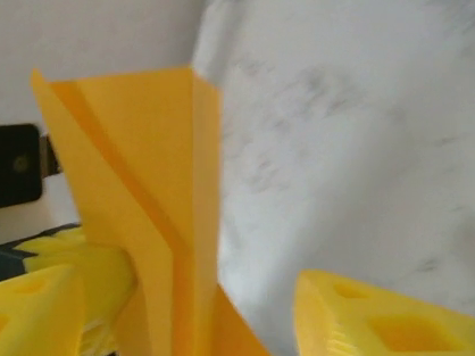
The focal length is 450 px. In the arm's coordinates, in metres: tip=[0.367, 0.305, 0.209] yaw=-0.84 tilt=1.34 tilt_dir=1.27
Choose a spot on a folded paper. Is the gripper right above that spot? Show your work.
Folded paper: pixel (153, 170)
Where the gripper would land: right of the image
Gap right in the image ≈ -0.043 m
Gap up in the image ≈ 0.047 m
Image right, in the arm's axes = (cos(yaw), sin(yaw)) = (cos(-0.84), sin(-0.84)) = (0.667, -0.745)
Image up, in the arm's axes = (-sin(yaw), cos(yaw)) = (0.745, 0.667)
Move = gap right × image right + gap up × image up = -0.043 × (0.667, -0.745) + 0.047 × (0.745, 0.667) = (0.006, 0.063) m
Goal = tip + move = (0.367, 0.305) + (0.006, 0.063) = (0.373, 0.368) m
Length of the move = √(0.006² + 0.063²) = 0.063 m
Lined up (within 0.02 m)? 0.063 ≥ 0.02, so no
